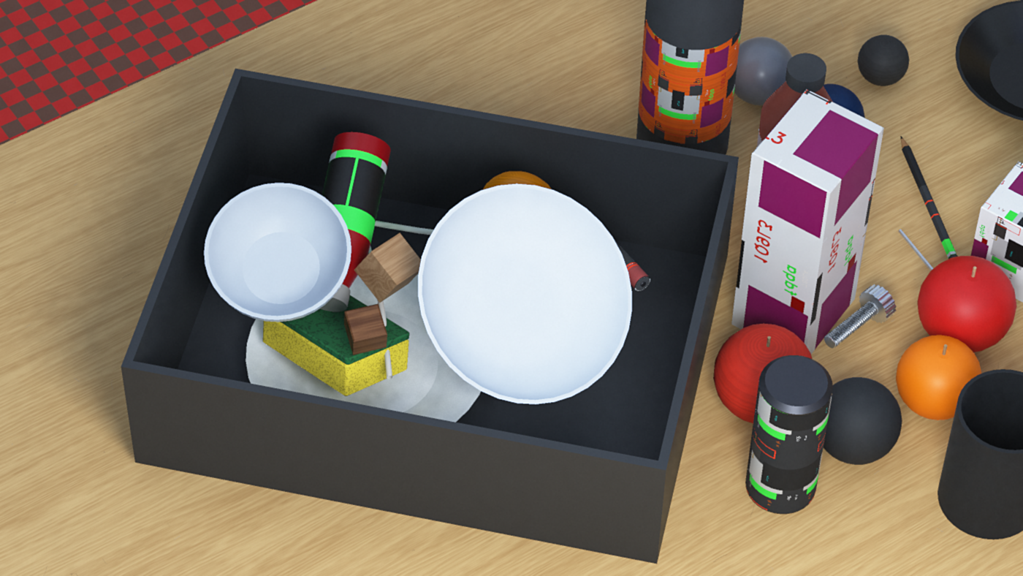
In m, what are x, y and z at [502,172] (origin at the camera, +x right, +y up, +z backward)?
(-0.007, 0.091, -2.329)

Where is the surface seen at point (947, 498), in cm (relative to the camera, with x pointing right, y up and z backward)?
(32.3, -15.6, -219.0)

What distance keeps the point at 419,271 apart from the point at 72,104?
1.26m

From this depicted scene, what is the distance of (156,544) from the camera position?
7.150ft

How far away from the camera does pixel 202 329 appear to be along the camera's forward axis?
2.30m

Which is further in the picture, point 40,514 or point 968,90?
point 968,90

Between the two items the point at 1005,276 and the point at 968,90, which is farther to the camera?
the point at 968,90

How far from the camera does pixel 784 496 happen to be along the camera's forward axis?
7.156 ft

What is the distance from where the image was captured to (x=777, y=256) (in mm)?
2219

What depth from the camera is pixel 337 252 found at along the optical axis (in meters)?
2.22

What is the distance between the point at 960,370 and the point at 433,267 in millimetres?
403

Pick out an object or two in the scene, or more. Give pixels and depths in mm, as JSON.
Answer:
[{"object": "ball", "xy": [883, 60], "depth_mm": 2442}, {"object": "can", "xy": [788, 433], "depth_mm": 2120}]

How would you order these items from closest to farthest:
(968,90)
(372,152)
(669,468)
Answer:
(669,468) < (372,152) < (968,90)

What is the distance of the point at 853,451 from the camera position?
2.19m

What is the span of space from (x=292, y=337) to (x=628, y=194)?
0.29m

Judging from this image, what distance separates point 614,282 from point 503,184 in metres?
0.11

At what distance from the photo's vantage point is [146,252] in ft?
7.71

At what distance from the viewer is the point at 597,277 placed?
223.7 cm
